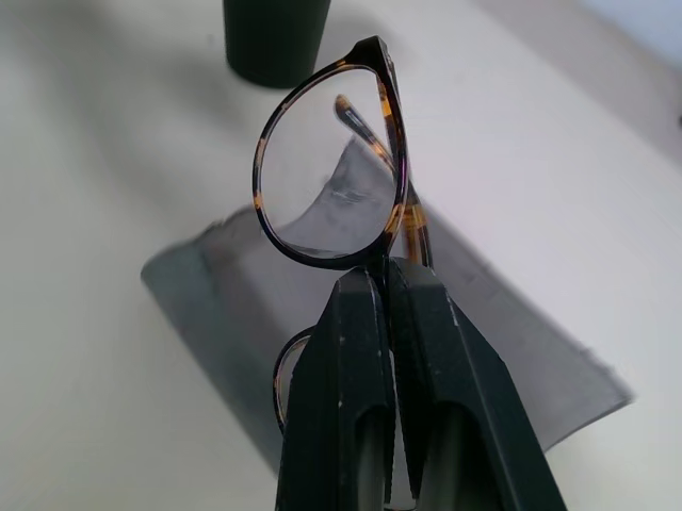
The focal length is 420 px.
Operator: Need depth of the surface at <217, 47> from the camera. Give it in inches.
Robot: 10.9 in
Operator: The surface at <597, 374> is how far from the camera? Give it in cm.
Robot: 18.3 cm
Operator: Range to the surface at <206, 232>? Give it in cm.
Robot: 18.5 cm
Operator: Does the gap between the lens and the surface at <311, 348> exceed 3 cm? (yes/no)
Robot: yes
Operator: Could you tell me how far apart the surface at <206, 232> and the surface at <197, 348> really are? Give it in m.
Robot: 0.054 m
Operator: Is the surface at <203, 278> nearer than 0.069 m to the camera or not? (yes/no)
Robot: no
